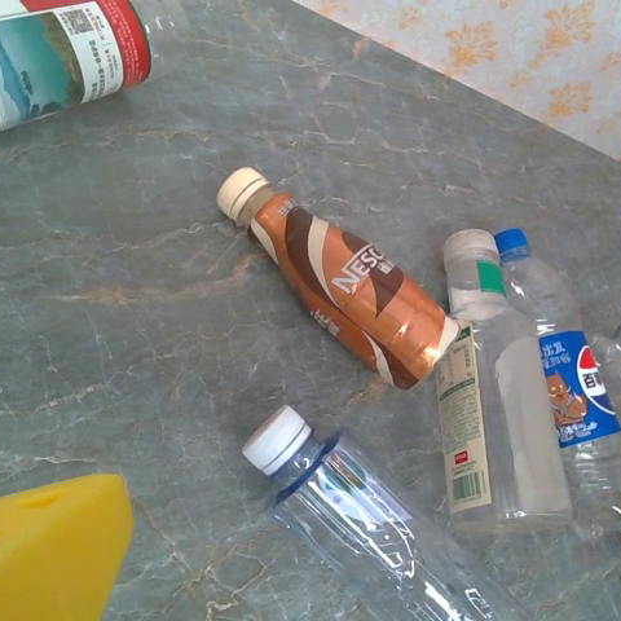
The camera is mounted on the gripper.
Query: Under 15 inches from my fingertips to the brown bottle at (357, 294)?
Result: yep
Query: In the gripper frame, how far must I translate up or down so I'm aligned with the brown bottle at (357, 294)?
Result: down by 1.7 inches
